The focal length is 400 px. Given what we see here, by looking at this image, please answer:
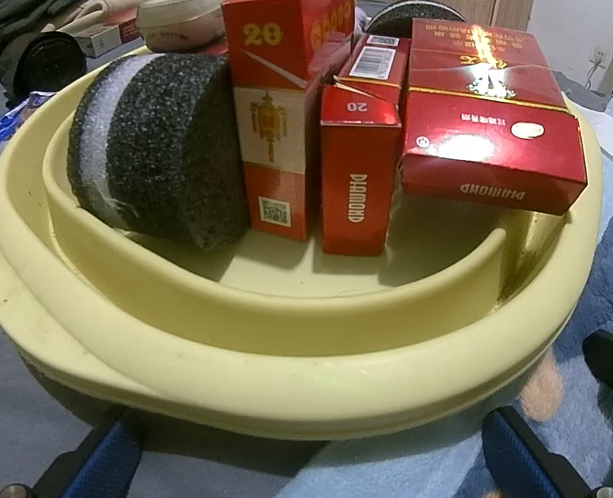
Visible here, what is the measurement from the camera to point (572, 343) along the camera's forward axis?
11.2 centimetres

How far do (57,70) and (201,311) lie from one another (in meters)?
0.305

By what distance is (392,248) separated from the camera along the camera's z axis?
0.137 metres

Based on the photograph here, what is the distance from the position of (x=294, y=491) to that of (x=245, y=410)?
0.032 meters

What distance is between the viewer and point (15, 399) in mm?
113

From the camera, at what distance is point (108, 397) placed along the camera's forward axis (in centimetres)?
8.4

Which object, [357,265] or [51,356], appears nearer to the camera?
[51,356]

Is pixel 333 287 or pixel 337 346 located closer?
pixel 337 346

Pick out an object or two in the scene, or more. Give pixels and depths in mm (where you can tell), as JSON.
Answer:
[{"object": "larger red Diamond carton", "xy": [491, 129]}, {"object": "pale yellow collapsible basin", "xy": [289, 351]}, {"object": "upright red-and-white cigarette pack", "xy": [282, 103], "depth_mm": 110}, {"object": "black-and-white foam roll", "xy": [158, 155], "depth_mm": 101}, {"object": "narrower red Diamond pack", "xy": [359, 175], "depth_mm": 115}]

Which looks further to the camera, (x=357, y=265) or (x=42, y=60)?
(x=42, y=60)

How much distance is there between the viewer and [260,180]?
132 millimetres

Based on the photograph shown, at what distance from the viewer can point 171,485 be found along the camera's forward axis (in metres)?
0.094

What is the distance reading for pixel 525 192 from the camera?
0.307 ft

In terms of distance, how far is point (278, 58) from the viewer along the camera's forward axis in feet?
0.332

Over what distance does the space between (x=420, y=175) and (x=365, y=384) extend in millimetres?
54

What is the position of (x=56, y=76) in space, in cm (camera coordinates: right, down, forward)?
(-20.9, -15.3, 27.2)

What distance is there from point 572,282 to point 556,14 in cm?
210.6

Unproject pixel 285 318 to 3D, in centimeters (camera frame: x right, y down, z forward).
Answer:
(-0.5, 1.6, 9.1)
